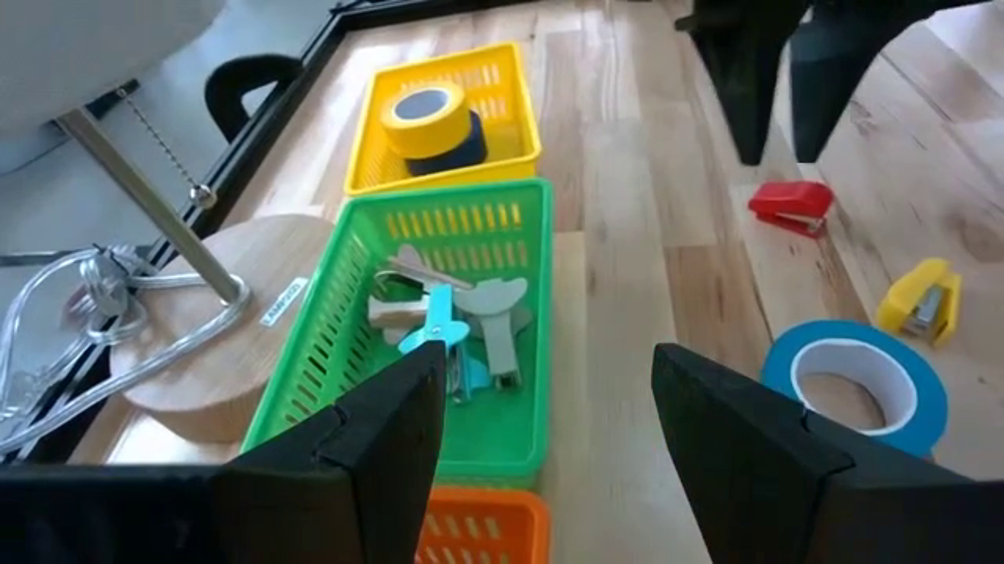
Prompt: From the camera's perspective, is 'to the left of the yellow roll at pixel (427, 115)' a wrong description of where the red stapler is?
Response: Yes.

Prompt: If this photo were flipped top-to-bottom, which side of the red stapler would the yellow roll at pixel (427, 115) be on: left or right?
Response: Left.

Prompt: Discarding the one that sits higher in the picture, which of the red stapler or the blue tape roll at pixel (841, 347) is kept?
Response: The blue tape roll.

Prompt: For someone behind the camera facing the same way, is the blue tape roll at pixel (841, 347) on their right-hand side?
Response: Yes.

